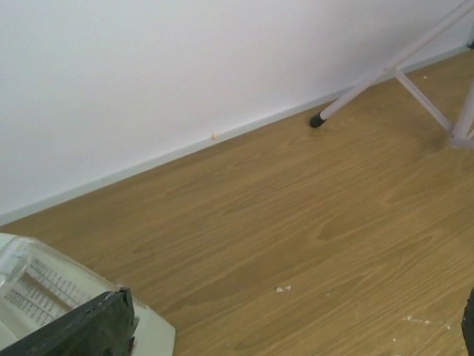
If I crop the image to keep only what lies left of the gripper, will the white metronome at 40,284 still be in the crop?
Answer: Yes.
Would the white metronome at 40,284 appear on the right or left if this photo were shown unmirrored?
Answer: Left.
